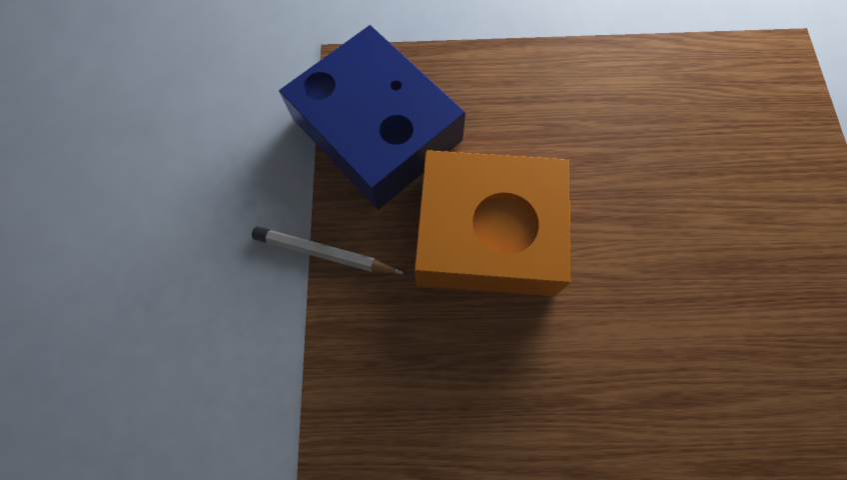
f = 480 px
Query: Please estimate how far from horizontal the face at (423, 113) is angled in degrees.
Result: 0 degrees
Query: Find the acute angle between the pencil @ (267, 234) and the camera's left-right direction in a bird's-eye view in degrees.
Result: 16 degrees
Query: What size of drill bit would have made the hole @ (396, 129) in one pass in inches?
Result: 1 inch
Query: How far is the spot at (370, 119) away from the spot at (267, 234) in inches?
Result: 4 inches
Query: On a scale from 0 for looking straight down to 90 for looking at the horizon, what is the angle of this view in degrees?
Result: 19 degrees
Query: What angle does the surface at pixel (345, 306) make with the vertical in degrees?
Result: 90 degrees
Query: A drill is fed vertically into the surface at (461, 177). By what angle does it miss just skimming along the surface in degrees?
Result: 90 degrees
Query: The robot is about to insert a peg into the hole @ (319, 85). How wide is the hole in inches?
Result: 1 inch
